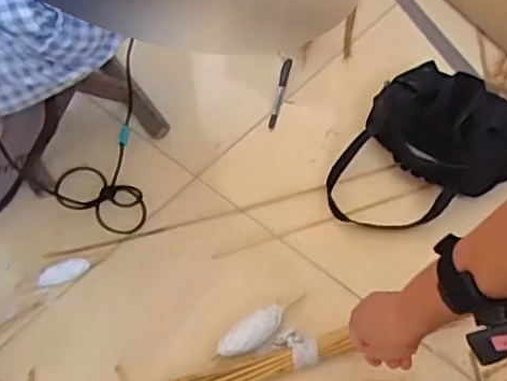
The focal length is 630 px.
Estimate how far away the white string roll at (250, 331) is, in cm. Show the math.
Edges: (217, 356), (284, 309)
Actual span across the line of sight ~ 9.7 cm
Span in pixels = sqrt((284 - 217)**2 + (356 - 309)**2) = 82 px
Depth = focal length * actual span / span in pixels = 630 * 9.7 / 82 = 74.5 cm
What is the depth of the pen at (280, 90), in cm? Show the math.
Edges: (289, 58), (271, 130)
Actual span across the line of sight ~ 11.6 cm
Span in pixels = sqrt((289 - 271)**2 + (130 - 58)**2) = 74 px
Depth = focal length * actual span / span in pixels = 630 * 11.6 / 74 = 98.8 cm
